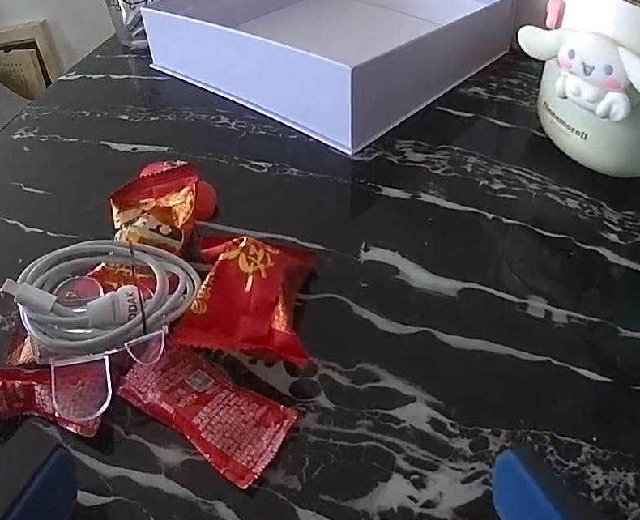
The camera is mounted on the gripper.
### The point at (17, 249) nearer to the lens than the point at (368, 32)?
Yes

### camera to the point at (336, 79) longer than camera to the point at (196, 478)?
Yes

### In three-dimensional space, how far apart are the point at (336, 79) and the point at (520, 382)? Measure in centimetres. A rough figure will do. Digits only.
18

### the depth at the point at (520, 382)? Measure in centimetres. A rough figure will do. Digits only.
19

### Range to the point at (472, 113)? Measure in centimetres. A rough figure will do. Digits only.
33

